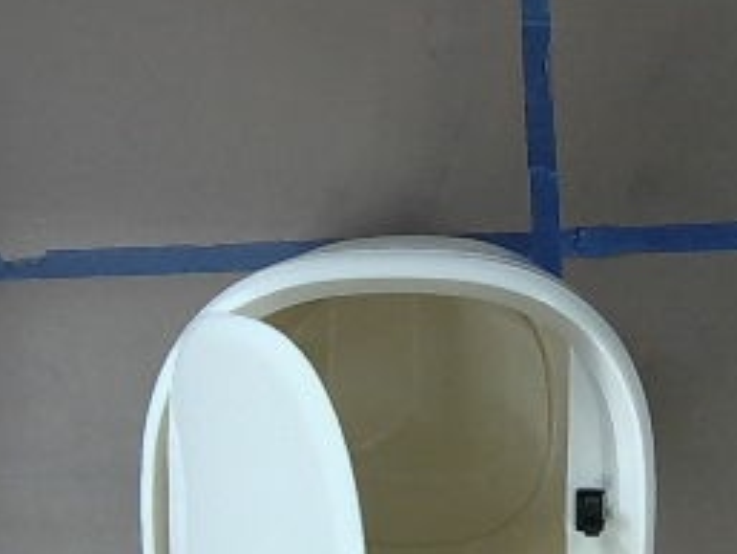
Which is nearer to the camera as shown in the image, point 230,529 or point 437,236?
point 230,529

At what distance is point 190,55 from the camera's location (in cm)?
46.9

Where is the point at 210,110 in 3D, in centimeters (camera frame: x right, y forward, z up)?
(-5.4, 47.1, 5.8)

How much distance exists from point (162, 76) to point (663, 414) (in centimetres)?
21.3

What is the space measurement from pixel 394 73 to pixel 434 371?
0.343 feet

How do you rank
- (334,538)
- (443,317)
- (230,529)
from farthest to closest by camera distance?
(443,317) → (230,529) → (334,538)

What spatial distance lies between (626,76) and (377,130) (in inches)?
3.51

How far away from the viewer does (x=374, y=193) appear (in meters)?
0.470

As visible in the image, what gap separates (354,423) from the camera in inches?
18.02

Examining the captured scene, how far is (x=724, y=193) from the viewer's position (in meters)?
0.462

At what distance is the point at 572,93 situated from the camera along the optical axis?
462 mm

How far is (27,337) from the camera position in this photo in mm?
482

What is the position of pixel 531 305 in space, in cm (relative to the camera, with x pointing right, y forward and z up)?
(4.2, 33.6, -0.7)

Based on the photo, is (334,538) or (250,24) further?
(250,24)

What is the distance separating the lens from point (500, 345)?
450 millimetres

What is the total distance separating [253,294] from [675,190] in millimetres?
186

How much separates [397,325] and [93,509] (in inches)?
5.14

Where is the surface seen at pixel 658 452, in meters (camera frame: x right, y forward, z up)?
(0.104, 0.472, -0.063)

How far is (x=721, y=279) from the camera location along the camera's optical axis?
18.30 inches

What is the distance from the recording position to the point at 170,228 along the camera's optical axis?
47.6cm

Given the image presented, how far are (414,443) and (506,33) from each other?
146mm

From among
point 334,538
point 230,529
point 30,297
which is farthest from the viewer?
point 30,297
